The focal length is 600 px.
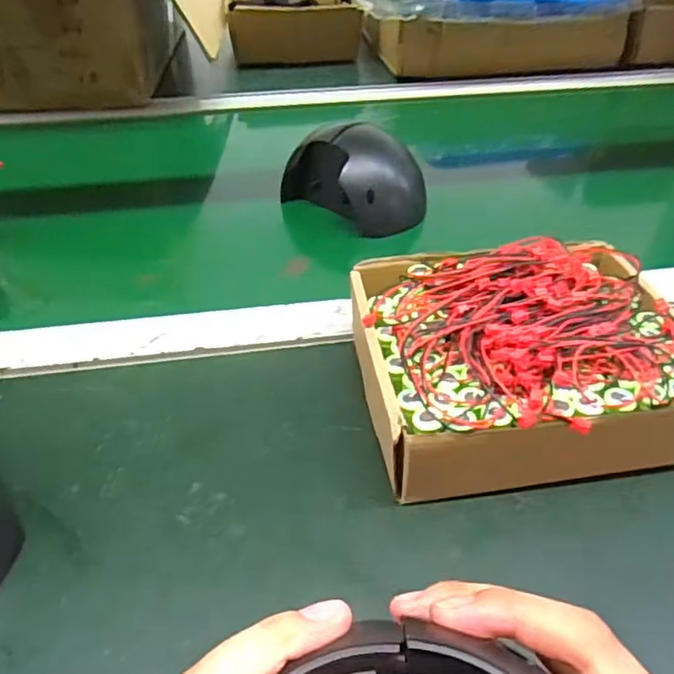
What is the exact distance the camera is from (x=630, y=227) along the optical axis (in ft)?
3.142

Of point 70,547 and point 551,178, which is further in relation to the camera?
point 551,178

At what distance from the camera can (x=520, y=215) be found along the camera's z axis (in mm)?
989

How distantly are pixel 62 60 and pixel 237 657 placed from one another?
0.701 m

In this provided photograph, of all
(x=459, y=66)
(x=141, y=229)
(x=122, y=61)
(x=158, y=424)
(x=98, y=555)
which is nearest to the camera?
(x=98, y=555)

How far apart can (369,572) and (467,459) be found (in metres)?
0.068

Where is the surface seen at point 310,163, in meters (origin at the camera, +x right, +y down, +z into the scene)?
(-0.022, -0.146, 0.517)

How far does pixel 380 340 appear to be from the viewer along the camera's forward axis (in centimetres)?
31.3

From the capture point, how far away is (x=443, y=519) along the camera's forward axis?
286mm

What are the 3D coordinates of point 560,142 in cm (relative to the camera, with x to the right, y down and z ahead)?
(33.4, -28.9, 91.3)

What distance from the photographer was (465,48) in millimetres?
777

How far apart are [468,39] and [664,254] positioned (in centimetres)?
46.9

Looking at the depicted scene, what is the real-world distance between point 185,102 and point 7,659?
667mm

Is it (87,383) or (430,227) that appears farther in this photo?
(430,227)

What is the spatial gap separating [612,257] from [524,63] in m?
0.546

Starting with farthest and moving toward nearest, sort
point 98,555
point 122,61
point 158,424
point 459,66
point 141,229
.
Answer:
1. point 141,229
2. point 459,66
3. point 122,61
4. point 158,424
5. point 98,555

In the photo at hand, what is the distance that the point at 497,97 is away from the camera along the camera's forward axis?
0.881m

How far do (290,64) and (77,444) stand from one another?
2.348 ft

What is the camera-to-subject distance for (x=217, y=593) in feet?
0.845

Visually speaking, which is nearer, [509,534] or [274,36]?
[509,534]

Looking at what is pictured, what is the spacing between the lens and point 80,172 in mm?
839

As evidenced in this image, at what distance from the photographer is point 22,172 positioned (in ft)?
2.619

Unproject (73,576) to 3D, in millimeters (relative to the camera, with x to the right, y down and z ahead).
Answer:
(-120, 110, 267)
